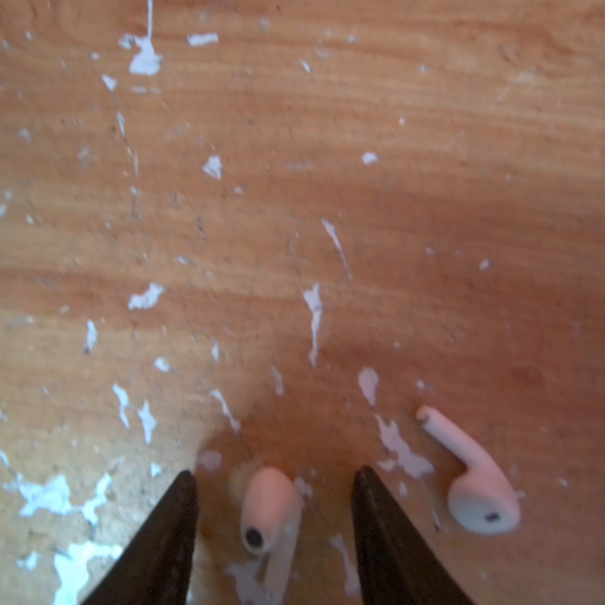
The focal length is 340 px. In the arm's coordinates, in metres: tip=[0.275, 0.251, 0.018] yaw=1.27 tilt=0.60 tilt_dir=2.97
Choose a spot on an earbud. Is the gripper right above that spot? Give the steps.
Earbud: at (269, 507)
Going straight down, the gripper lands at: (272, 483)
Offset right in the image ~ 0.000 m
Offset up in the image ~ -0.005 m
Image right, in the arm's axes = (cos(yaw), sin(yaw)) = (cos(1.27), sin(1.27)) = (0.296, 0.955)
Image up, in the arm's axes = (-sin(yaw), cos(yaw)) = (-0.955, 0.296)
Move = offset right * image right + offset up * image up = 0.000 * (0.296, 0.955) + (-0.005) * (-0.955, 0.296) = (0.005, -0.001) m
Target = tip + move = (0.275, 0.251) + (0.005, -0.001) = (0.280, 0.250) m
Distance to move = sqrt(0.005**2 + (-0.001)**2) = 0.005 m
Lined up (within 0.02 m)? 0.005 < 0.02, so yes
